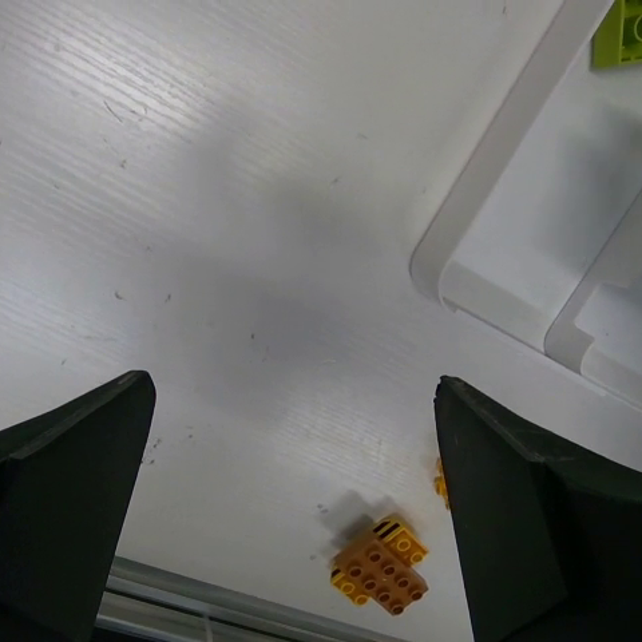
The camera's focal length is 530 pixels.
How should I move, left or right, to get my gripper in line with the pale green lego seen at (x=639, y=30)?
=> right
find the forward offset of the pale green lego seen at (x=639, y=30) from the fingertips along the approach axis
Report lengths in inches. Just the number.
=> 8
